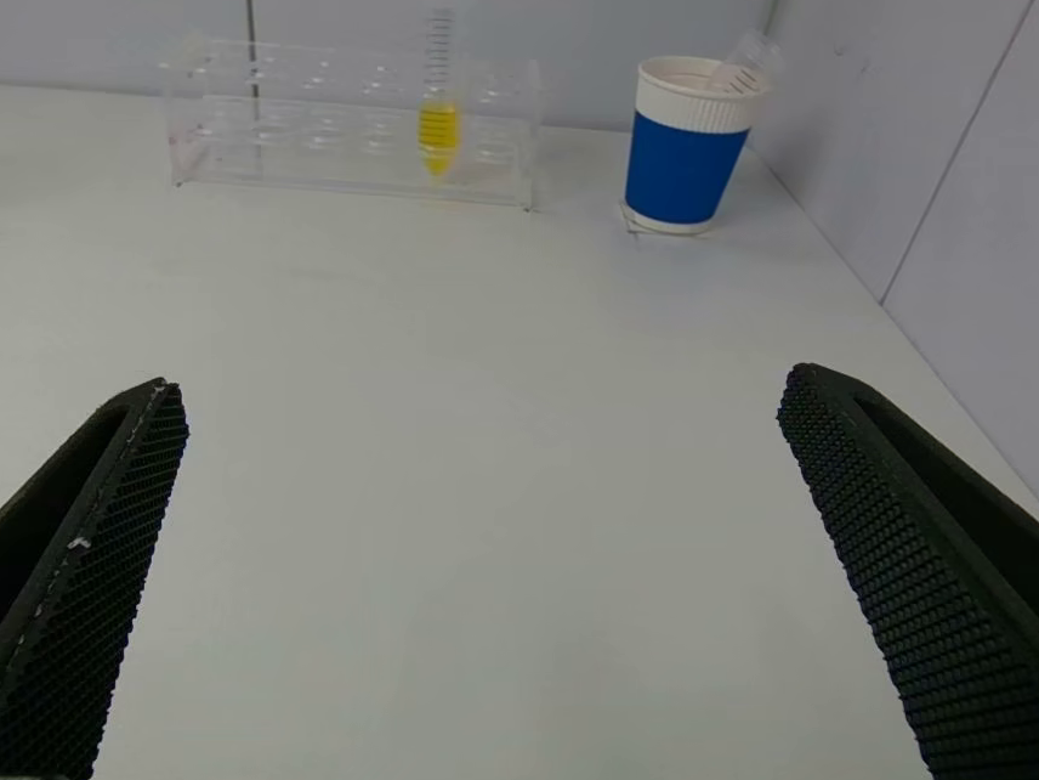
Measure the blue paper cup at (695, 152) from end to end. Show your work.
Real size: about 11.0 cm
Edge pixels: (686, 232), (706, 58)
Apparent size = sqrt((706 - 686)^2 + (232 - 58)^2) = 175 px
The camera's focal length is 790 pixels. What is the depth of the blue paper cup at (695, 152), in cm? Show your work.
Depth = focal length * real size / apparent size = 790 * 11.0 / 175 = 49.7 cm
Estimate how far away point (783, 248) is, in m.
0.499
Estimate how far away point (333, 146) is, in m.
0.538
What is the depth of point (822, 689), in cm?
24.7
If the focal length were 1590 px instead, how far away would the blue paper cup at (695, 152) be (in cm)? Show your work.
Depth = focal length * real size / apparent size = 1590 * 11.0 / 175 = 99.9 cm
